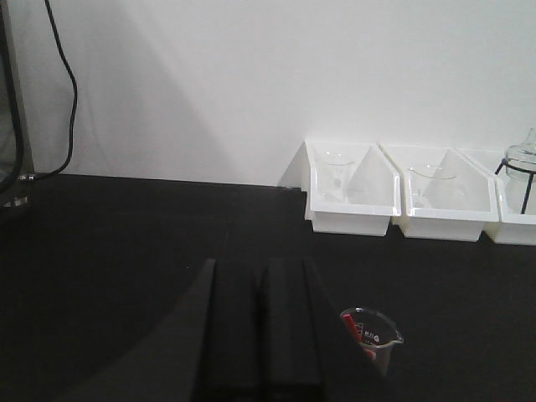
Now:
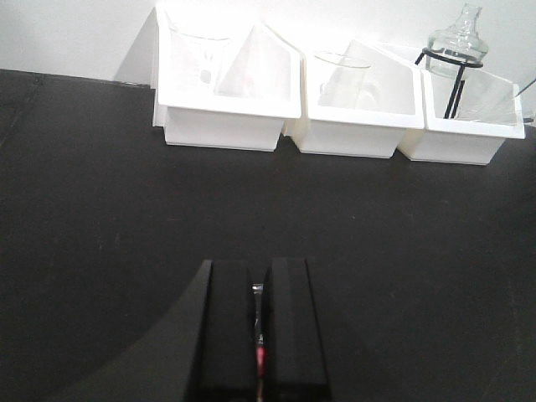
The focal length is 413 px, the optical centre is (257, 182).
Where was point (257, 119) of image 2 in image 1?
[371, 216]
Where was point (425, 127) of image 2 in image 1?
[500, 221]
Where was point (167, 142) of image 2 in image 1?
[314, 231]
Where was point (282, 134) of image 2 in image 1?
[391, 224]
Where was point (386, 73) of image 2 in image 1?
[471, 179]
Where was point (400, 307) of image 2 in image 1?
[456, 339]
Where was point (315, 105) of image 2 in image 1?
[411, 207]
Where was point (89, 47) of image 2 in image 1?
[264, 167]
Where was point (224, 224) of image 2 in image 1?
[349, 284]
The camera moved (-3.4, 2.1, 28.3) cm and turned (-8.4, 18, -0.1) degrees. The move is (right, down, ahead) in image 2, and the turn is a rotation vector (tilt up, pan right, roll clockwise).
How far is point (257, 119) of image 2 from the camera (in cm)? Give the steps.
Match in image 1: (371, 216)
Lens distortion: small
With the camera's turn undone = (371, 216) rotated by (8.4, -18, 0.1) degrees = (238, 155)
Shift in y = 155 - 119 = 36 px
Pixels from centre = 155 - 182 = -27 px
Depth = (focal length · move down - pixels from centre · move ahead) / shift = (413 · 2.1 - (-27) · 28.3) / 36 = (867.3 - (-764.1)) / 36 = 1631.4 / 36 = 45.3 cm
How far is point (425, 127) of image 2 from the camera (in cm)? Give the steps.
Match in image 1: (500, 221)
Lens distortion: small
With the camera's turn undone = (500, 221) rotated by (8.4, -18, 0.1) degrees = (348, 159)
Shift in x = 348 - 425 = -77 px
Pixels from centre = 348 - 257 = 91 px
Depth = (focal length · move right - pixels from centre · move ahead) / shift = (413 · (-3.4) - 91 · 28.3) / (-77) = (-1404.2 - 2575.3) / (-77) = -3979.5 / (-77) = 51.7 cm
